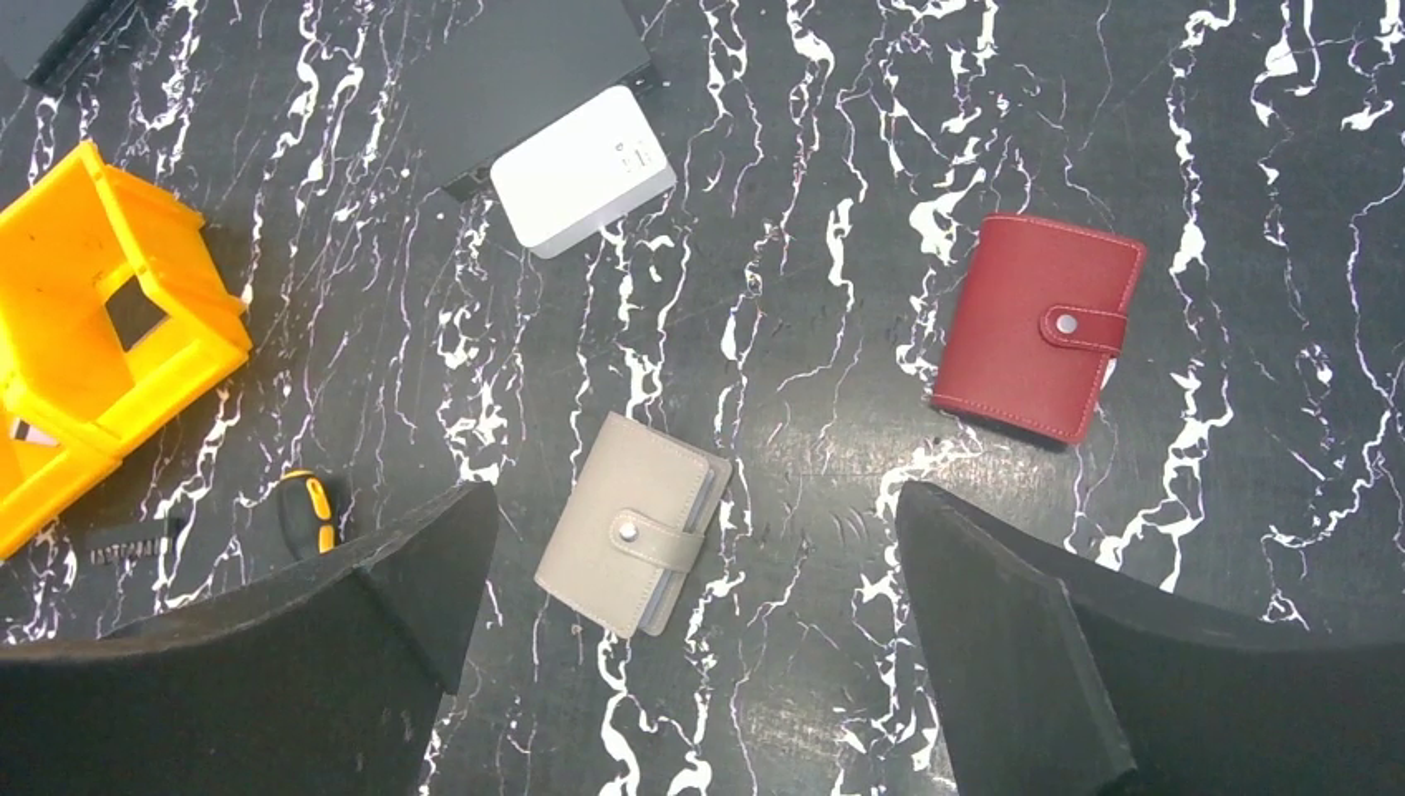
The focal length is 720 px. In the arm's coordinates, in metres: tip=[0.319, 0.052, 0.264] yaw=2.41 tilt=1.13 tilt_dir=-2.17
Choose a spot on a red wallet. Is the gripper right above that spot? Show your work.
Red wallet: at (1039, 327)
Where the gripper would land: (826, 544)
Offset right in the image ≈ 0.113 m
Offset up in the image ≈ 0.100 m
Image right, in the arm's axes = (cos(yaw), sin(yaw)) = (cos(2.41), sin(2.41)) = (-0.744, 0.668)
Image up, in the arm's axes = (-sin(yaw), cos(yaw)) = (-0.668, -0.744)
Move = offset right * image right + offset up * image up = 0.113 * (-0.744, 0.668) + 0.100 * (-0.668, -0.744) = (-0.151, 0.001) m
New position = tip + move = (0.319, 0.052) + (-0.151, 0.001) = (0.168, 0.053) m
Distance to move = sqrt((-0.151)^2 + 0.001^2) = 0.151 m
Lined up (within 0.02 m)? 0.151 >= 0.02, so no
